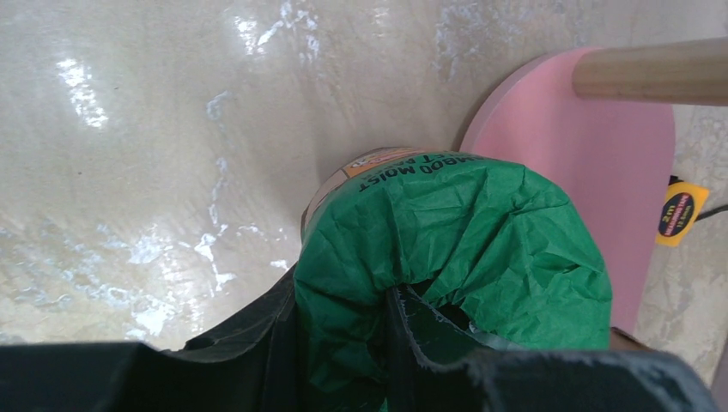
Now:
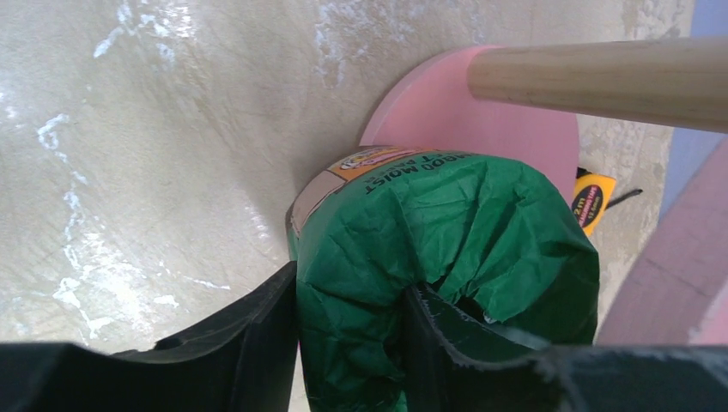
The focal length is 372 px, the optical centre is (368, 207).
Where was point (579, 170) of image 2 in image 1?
[672, 177]
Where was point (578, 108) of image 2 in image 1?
[699, 98]
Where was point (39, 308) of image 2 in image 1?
[183, 258]
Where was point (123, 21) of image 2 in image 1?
[284, 16]
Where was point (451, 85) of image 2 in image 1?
[556, 83]
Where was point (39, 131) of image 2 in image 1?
[207, 104]
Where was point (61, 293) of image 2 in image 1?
[201, 246]
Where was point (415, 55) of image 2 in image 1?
[520, 56]
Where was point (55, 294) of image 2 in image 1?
[196, 247]
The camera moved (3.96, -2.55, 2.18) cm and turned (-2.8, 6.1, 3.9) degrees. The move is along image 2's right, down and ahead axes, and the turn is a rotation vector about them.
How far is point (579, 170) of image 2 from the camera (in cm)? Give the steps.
In image 1: (672, 177)
Lens distortion: small
With the camera's turn undone = (672, 177) rotated by (2.8, -6.1, -3.9) degrees = (610, 144)
Disparity in x = 610 − 579 = 31 px
Pixels from centre = 610 − 368 = 242 px
Depth = (focal length × move right − pixels from centre × move ahead) / disparity = (372 × 3.96 − 242 × 2.18) / 31 = (1473.12 − 527.56) / 31 = 945.56 / 31 = 30.5 cm
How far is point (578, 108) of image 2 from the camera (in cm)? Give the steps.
In image 1: (699, 98)
Lens distortion: small
With the camera's turn undone = (699, 98) rotated by (2.8, -6.1, -3.9) degrees = (631, 68)
Disparity in x = 631 − 578 = 53 px
Pixels from centre = 631 − 368 = 263 px
Depth = (focal length × move right − pixels from centre × move ahead) / disparity = (372 × 3.96 − 263 × 2.18) / 53 = (1473.12 − 573.34) / 53 = 899.78 / 53 = 17.0 cm
